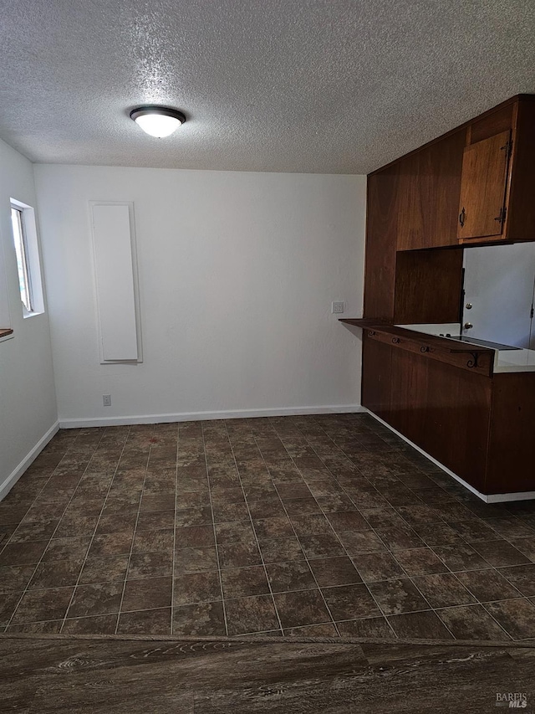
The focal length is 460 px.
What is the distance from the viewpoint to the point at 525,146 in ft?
8.41

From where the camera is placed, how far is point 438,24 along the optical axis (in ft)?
5.81

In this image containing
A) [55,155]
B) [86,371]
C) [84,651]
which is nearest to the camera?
[84,651]

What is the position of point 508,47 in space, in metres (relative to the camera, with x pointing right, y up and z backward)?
(1.02, 1.31, -1.95)

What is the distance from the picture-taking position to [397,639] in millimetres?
1895

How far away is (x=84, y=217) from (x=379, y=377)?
3198mm

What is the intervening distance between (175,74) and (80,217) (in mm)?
2379

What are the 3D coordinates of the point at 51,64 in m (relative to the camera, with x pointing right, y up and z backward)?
(-0.99, 1.34, -2.11)

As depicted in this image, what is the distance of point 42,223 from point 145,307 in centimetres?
116

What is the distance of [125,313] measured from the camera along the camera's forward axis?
4.41 metres

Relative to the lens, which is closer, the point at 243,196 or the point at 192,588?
the point at 192,588

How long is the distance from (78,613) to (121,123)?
9.17ft

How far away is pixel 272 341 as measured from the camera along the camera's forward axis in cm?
477

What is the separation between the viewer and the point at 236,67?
7.08 ft

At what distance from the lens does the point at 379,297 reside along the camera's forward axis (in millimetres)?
4504

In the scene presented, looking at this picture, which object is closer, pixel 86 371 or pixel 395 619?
pixel 395 619

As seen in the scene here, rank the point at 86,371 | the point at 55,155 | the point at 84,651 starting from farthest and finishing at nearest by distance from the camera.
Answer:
the point at 86,371, the point at 55,155, the point at 84,651

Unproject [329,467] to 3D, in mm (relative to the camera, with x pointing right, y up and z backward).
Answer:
(490, -868, -3625)

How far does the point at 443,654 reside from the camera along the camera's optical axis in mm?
1821

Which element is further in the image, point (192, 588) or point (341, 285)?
point (341, 285)

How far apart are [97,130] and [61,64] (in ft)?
3.45

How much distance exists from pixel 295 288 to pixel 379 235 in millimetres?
959

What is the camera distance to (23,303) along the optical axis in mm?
3863
